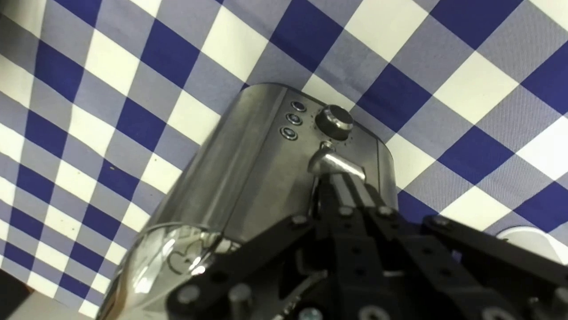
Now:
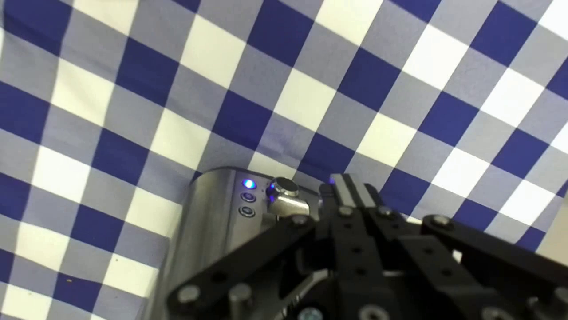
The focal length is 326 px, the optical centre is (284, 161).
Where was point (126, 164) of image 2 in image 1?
[175, 63]
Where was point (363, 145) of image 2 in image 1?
[443, 89]
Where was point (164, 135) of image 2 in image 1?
[218, 37]
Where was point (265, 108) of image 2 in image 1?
[335, 23]
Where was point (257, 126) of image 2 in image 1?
[321, 44]
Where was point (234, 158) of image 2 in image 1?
[289, 75]
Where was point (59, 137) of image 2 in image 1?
[112, 22]
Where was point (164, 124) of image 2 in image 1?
[219, 24]
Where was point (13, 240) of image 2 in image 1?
[67, 119]
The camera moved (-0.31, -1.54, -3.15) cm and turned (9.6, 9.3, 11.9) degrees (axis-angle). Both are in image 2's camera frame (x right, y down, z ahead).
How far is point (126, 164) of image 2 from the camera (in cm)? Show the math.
Same point in image 1: (175, 63)
Lens distortion: small
With the camera's turn undone = (175, 63) rotated by (-9.6, -9.3, -11.9) degrees = (103, 146)
Shift in x = 103 − 126 = -23 px
Pixels from centre = 103 − 284 = -181 px
Depth = (focal length × move right − pixels from centre × move ahead) / shift = (326 × (-0.31) − (-181) × (-3.15)) / (-23) = (-101.06 − 570.15) / (-23) = -671.21 / (-23) = 29.2 cm
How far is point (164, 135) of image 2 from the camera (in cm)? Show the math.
Same point in image 1: (218, 37)
Lens distortion: small
With the camera's turn undone = (218, 37) rotated by (-9.6, -9.3, -11.9) degrees = (146, 113)
Shift in y = 113 − 135 = -22 px
Pixels from centre = 113 − 161 = -48 px
Depth = (focal length × move down − pixels from centre × move ahead) / shift = (326 × (-1.54) − (-48) × (-3.15)) / (-22) = (-502.04 − 151.2) / (-22) = -653.24 / (-22) = 29.7 cm
